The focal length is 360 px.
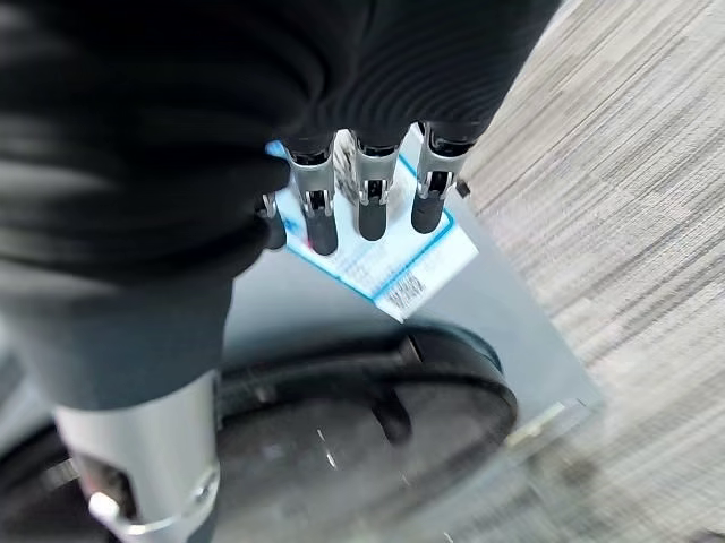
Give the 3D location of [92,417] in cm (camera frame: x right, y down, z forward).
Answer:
(-4.3, 2.2, 6.1)

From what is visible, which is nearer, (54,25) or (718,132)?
(54,25)

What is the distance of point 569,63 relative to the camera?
0.72m

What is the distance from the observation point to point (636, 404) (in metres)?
0.50

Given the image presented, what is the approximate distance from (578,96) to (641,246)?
0.33 meters

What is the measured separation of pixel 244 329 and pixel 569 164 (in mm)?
700

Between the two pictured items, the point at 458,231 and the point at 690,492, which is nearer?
the point at 458,231

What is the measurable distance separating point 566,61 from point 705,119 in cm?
29.0

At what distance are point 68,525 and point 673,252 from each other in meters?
0.75

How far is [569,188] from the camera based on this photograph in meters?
0.65

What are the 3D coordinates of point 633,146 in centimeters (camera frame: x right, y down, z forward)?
(48.5, -23.9, 60.2)

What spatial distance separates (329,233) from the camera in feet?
0.55

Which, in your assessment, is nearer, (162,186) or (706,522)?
(162,186)

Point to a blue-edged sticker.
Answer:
(378, 255)

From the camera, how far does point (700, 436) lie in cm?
44.2

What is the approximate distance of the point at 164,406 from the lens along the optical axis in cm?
6.6

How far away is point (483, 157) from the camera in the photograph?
77.9cm

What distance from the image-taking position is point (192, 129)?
49 millimetres
